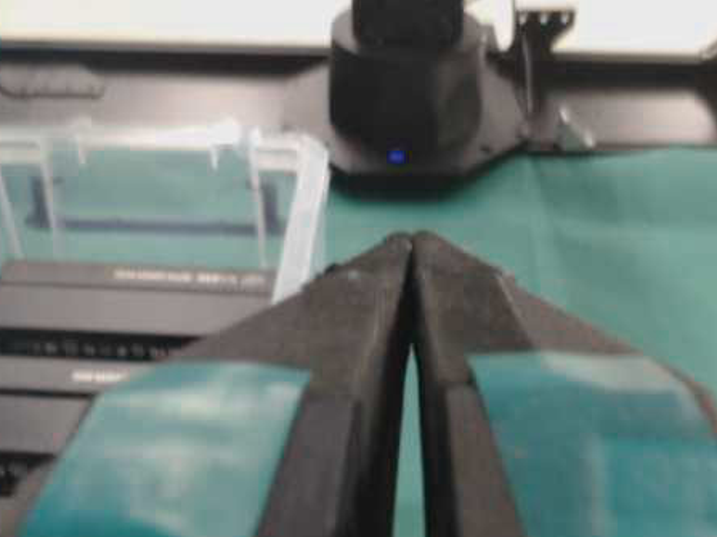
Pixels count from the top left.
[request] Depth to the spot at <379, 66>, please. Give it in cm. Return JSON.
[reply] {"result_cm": 76.7}
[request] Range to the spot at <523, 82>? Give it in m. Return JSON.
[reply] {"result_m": 0.908}
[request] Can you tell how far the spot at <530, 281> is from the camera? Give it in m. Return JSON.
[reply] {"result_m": 0.705}
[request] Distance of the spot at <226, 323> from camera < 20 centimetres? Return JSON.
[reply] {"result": false}
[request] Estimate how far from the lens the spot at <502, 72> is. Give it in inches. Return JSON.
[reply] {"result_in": 36.2}
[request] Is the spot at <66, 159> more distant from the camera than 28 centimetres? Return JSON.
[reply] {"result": true}
